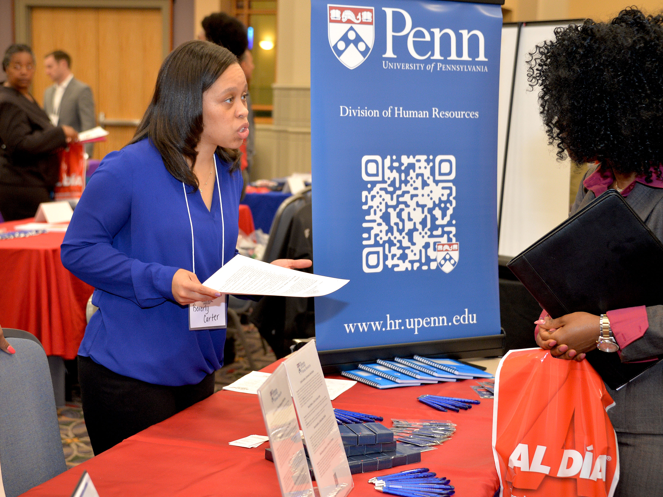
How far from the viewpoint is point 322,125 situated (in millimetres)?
1929

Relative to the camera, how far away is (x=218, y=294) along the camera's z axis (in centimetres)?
158

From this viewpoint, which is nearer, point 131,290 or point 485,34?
point 131,290

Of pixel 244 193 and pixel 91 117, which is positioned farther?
pixel 91 117

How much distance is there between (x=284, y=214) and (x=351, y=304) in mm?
1458

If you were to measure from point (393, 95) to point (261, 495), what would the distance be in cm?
121

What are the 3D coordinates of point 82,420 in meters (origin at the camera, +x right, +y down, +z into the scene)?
(-1.28, 0.88, 3.56)

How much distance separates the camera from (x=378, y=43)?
200 centimetres

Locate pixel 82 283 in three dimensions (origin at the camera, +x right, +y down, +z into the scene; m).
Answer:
(-1.25, 0.18, 3.50)

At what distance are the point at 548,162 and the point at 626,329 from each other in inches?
69.8

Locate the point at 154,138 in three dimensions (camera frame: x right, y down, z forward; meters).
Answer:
(-0.43, -0.27, 1.70)

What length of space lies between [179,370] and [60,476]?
1.48ft

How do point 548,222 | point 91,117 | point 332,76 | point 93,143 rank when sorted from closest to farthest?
point 332,76, point 548,222, point 91,117, point 93,143

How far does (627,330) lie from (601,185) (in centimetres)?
37

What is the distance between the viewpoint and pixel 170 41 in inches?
406

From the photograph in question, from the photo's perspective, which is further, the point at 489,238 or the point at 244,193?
the point at 244,193

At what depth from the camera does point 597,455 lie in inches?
55.0

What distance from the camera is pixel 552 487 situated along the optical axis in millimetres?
1408

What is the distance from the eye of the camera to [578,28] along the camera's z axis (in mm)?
1609

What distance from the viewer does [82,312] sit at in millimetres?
3528

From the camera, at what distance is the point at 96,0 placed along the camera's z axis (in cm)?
1027

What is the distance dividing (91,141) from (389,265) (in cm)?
435

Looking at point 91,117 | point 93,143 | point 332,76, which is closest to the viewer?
point 332,76
